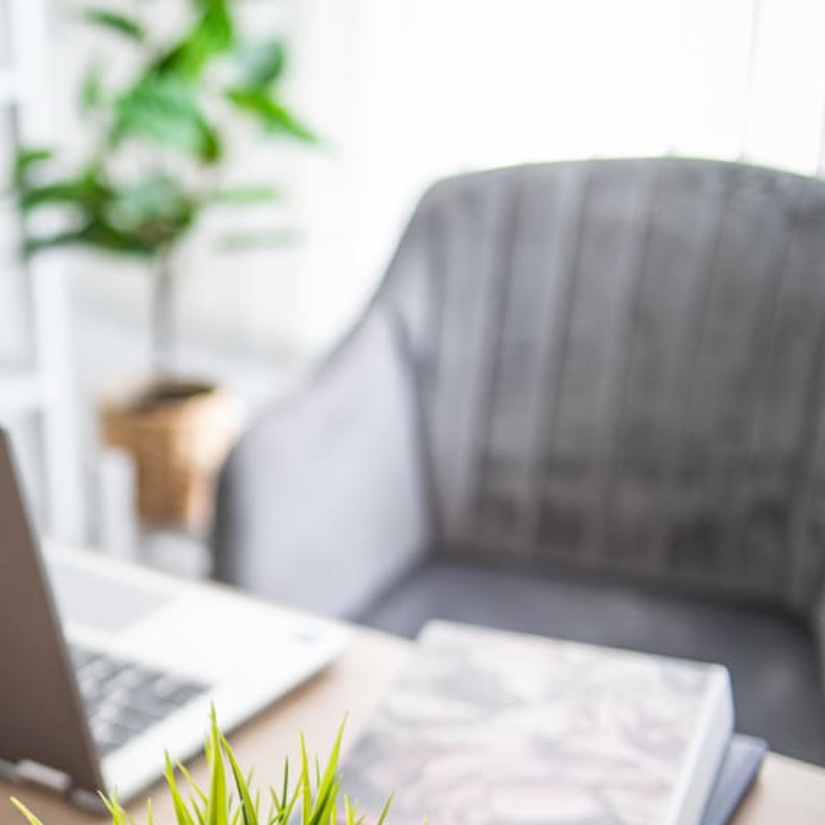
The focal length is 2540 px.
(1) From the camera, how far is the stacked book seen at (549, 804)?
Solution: 1.30 m
